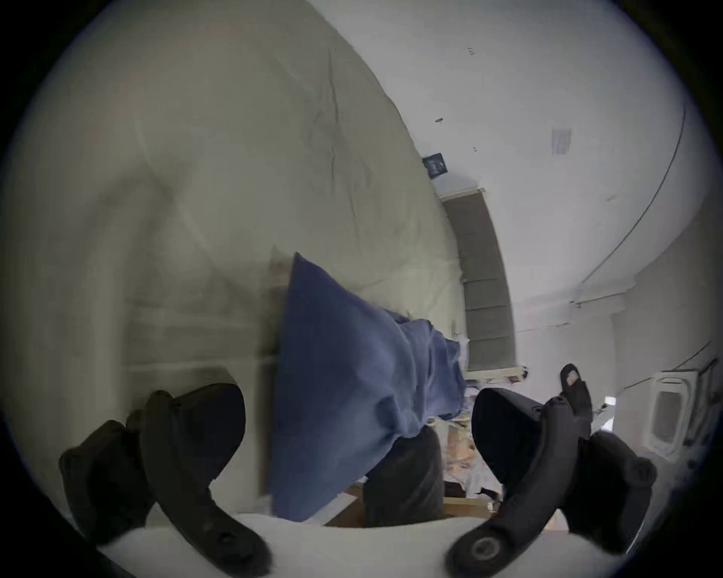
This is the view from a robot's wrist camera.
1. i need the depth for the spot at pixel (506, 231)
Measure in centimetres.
Roughly 162 centimetres from the viewpoint.
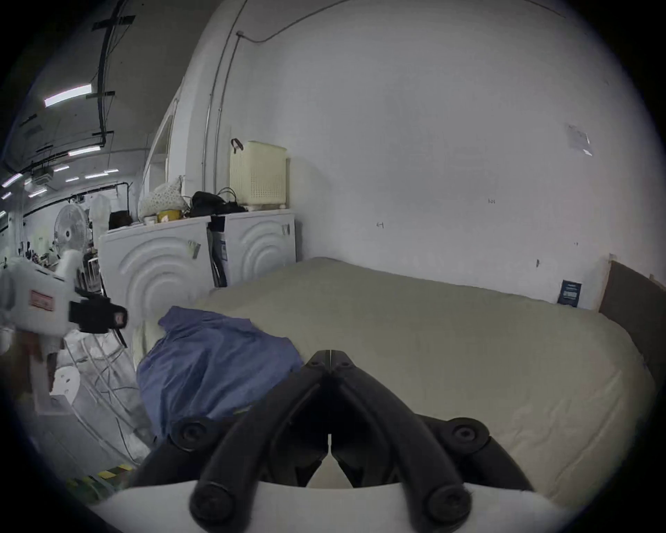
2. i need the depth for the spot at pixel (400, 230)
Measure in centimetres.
Roughly 109 centimetres from the viewpoint.
